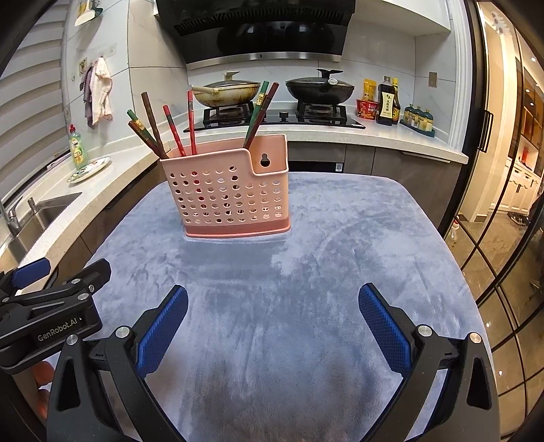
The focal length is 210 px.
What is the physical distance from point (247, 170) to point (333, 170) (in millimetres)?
581

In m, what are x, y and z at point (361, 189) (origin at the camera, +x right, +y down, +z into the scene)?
(0.201, -0.091, 0.448)

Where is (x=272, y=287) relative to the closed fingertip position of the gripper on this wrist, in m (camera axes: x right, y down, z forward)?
(-0.003, 0.038, 0.134)

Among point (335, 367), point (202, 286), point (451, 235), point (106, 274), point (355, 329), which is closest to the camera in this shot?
point (106, 274)

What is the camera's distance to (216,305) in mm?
244

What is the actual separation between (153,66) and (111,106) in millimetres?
272

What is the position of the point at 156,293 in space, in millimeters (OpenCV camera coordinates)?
(-167, 92, 257)

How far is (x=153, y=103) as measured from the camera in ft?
2.38

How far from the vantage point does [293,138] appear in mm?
688

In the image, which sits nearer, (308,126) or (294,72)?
(308,126)

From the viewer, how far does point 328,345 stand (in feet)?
0.64

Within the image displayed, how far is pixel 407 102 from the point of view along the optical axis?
3.259 feet

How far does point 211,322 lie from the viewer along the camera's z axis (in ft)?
0.74

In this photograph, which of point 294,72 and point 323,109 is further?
point 294,72

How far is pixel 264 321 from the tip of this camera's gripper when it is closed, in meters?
0.12

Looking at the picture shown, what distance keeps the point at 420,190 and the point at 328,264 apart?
80.6cm

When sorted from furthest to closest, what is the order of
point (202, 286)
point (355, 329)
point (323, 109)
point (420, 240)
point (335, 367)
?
point (323, 109)
point (420, 240)
point (202, 286)
point (355, 329)
point (335, 367)

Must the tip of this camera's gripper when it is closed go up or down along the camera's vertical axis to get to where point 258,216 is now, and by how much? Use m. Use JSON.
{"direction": "up", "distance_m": 0.056}

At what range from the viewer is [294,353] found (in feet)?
0.63

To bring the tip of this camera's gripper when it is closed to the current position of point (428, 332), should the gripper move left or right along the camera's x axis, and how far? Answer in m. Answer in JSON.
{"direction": "right", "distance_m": 0.064}

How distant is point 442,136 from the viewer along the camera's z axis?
30.16 inches

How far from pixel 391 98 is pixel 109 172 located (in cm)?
123.1

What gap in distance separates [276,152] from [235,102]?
684 millimetres

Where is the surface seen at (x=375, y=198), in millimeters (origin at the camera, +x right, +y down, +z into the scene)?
(220, -65, 415)

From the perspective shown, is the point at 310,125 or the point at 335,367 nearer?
the point at 335,367

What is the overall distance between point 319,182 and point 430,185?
2.250 feet

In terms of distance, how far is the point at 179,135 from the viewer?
2.454 ft
